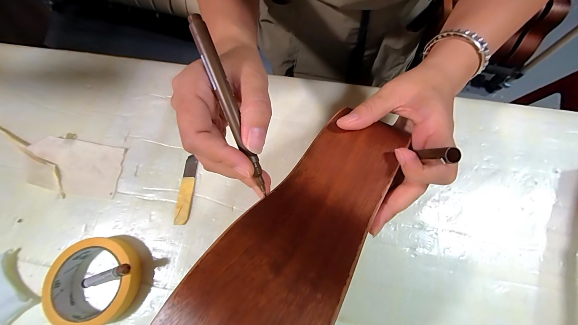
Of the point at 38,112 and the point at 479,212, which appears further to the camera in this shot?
the point at 38,112

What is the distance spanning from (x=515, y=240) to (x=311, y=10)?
0.43 metres

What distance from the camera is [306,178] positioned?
188 millimetres

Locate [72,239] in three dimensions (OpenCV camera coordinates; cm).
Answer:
(-28.8, 10.3, 32.3)

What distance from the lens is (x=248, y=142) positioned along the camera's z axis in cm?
15.4

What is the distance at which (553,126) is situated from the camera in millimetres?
343

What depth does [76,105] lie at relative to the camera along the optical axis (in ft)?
1.26

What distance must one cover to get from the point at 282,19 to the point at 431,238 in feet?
1.33

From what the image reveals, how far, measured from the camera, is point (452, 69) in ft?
0.69

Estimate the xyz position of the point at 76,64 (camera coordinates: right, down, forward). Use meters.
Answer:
(-0.354, -0.163, 0.405)

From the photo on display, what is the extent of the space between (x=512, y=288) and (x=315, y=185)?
296 millimetres

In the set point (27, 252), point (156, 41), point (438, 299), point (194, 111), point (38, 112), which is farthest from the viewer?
point (156, 41)

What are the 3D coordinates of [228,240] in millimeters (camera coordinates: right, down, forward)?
(-33, 42, 132)

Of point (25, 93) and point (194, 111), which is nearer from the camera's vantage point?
point (194, 111)

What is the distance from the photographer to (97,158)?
356mm

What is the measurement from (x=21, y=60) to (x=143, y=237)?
1.257ft

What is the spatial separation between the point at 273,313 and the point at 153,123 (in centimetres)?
35.2

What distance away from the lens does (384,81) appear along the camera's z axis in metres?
0.53

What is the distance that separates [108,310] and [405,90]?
0.38 m

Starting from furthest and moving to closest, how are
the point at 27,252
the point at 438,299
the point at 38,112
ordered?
the point at 38,112, the point at 27,252, the point at 438,299

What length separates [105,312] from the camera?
274mm

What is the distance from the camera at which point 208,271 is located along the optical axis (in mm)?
120

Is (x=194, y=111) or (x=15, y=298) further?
(x=15, y=298)
